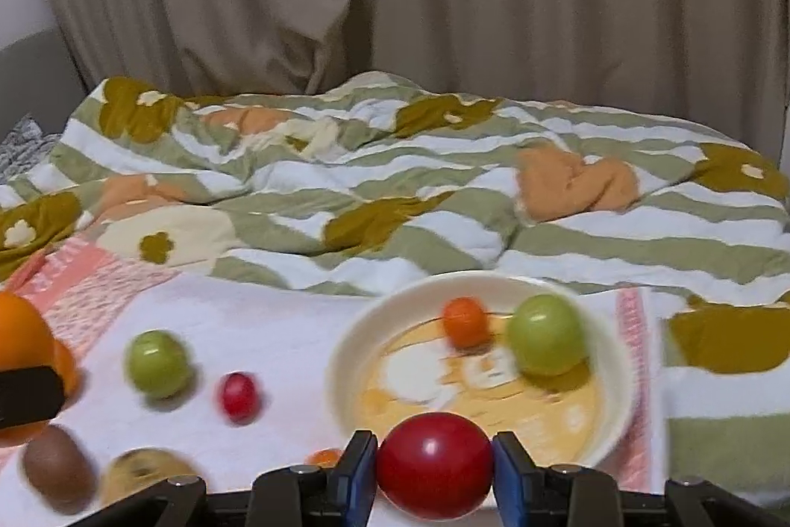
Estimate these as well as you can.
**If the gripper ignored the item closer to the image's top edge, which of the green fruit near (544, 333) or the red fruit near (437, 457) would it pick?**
the red fruit

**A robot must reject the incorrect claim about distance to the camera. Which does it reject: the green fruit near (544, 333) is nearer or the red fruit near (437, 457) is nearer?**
the green fruit is nearer

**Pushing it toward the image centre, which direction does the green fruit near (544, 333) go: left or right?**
left

